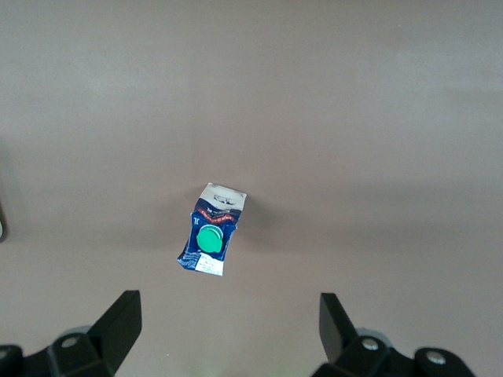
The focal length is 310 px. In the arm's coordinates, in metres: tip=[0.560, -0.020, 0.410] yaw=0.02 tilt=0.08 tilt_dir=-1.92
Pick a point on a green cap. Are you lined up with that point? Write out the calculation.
Green cap: pixel (210, 236)
Spot straight below the gripper: (251, 179)
Offset right in the image ≈ -0.048 m
Offset up in the image ≈ -0.040 m
Image right, in the arm's axes = (cos(yaw), sin(yaw)) = (cos(0.02), sin(0.02)) = (1.000, 0.020)
Image up, in the arm's axes = (-sin(yaw), cos(yaw)) = (-0.020, 1.000)
Move = offset right * image right + offset up * image up = -0.048 * (1.000, 0.020) + (-0.040) * (-0.020, 1.000) = (-0.047, -0.041) m
Goal = tip + move = (0.560, -0.020) + (-0.047, -0.041) = (0.513, -0.061) m
Length of the move = sqrt((-0.047)^2 + (-0.041)^2) = 0.062 m
Lined up (within 0.02 m)? 0.062 >= 0.02, so no
